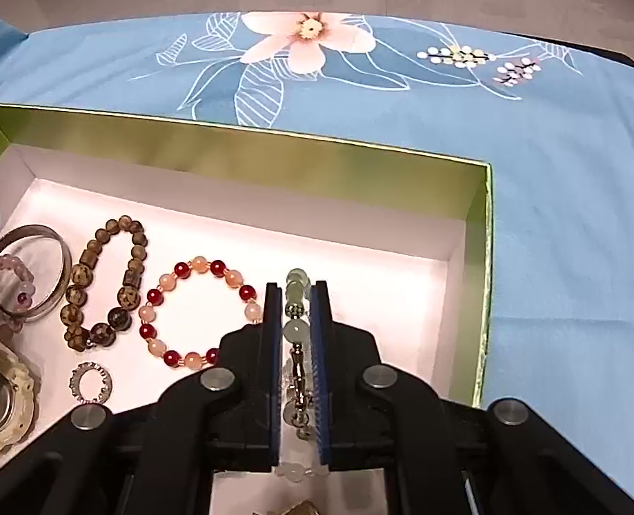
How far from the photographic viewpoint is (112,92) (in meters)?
0.284

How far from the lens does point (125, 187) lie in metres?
0.216

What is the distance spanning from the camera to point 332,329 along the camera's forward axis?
101 millimetres

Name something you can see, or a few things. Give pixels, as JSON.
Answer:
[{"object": "jade necklace", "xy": [296, 282]}, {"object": "silver bangle", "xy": [29, 272]}]

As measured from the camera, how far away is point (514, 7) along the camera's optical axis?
3.637ft

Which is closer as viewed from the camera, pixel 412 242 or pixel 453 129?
pixel 412 242

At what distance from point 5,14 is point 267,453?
232.1 centimetres

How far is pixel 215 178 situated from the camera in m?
0.186

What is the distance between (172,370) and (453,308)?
0.125 m

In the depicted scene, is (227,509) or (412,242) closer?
(227,509)

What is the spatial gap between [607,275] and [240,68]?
28.0 centimetres

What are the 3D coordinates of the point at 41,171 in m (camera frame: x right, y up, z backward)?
(-0.181, 0.050, -0.232)

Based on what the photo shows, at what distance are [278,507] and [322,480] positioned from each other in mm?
22

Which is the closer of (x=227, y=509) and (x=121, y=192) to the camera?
(x=227, y=509)

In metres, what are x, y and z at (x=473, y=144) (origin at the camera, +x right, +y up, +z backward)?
(0.096, 0.066, -0.240)

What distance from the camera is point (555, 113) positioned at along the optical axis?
0.250 meters

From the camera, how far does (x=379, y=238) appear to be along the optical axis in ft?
0.644

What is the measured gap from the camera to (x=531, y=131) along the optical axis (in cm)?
24.3
